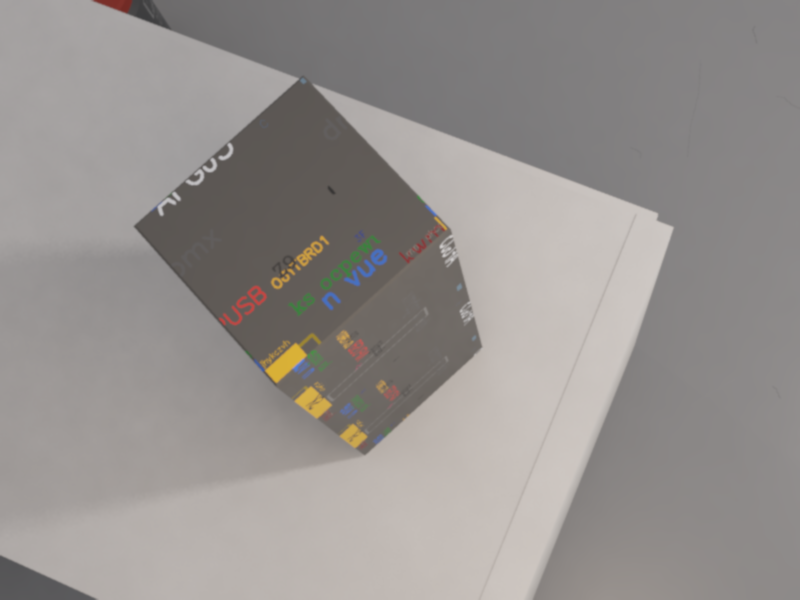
Check if the box at <321, 267> is closer to camera than the spot at <54, 299>.
A) No
B) Yes

B) Yes

What distance is the spot at <81, 596> from the camera at?
A) 665 mm
B) 1396 mm
C) 459 mm
D) 964 mm

D) 964 mm

How far does the spot at <424, 180> sit from the box at <321, 267>?
A) 234 mm
B) 158 mm

A) 234 mm

So how far away from us is the spot at <278, 289> in this picture?
A) 442 mm
B) 203 mm

A) 442 mm

Work out how far the spot at <352, 177> is from the spot at <361, 237>.
A) 19 mm
B) 32 mm

A) 19 mm

